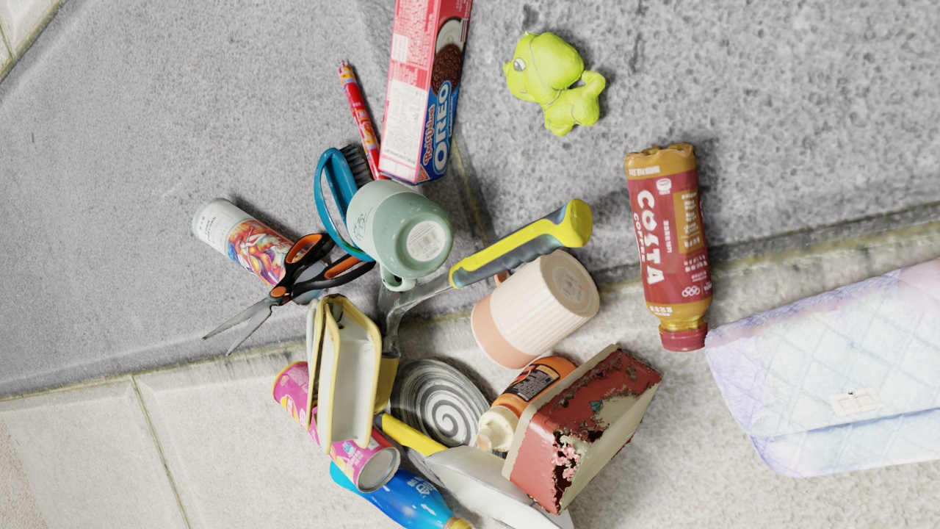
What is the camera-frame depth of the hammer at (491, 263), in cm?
68.4
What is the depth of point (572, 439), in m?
0.570
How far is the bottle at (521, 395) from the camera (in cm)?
66.5
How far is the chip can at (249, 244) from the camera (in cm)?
93.6
